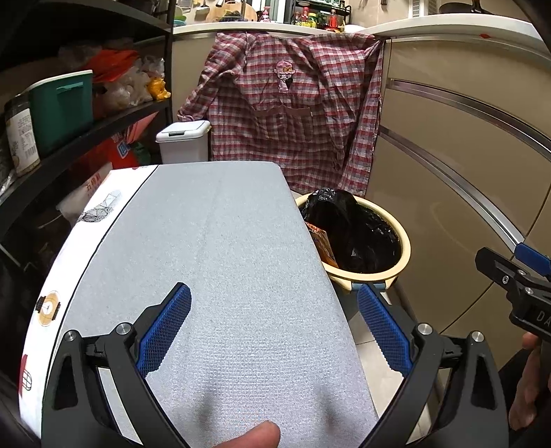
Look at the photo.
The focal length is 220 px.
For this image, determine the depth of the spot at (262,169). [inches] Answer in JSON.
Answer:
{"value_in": 21.6}
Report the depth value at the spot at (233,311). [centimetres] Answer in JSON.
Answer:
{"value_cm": 23.7}
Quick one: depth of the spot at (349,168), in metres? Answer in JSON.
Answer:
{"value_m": 0.767}
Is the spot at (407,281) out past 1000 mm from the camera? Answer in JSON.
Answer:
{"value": false}
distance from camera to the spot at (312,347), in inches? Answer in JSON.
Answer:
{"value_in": 8.1}
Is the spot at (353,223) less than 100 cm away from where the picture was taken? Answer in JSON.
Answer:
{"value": true}
